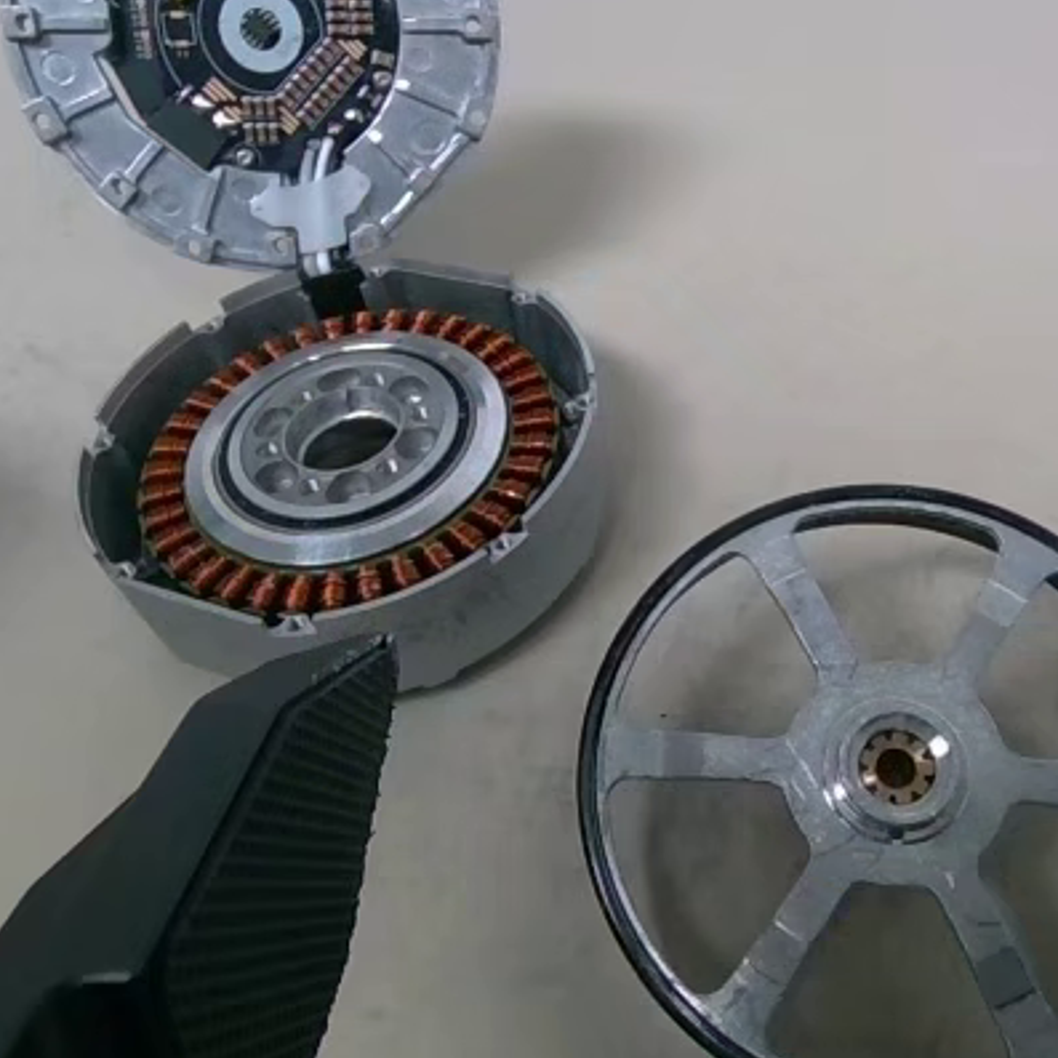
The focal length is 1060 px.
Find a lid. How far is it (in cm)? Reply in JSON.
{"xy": [259, 70], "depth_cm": 21.0}
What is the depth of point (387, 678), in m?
0.102
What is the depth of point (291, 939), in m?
0.074
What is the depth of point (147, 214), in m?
0.210
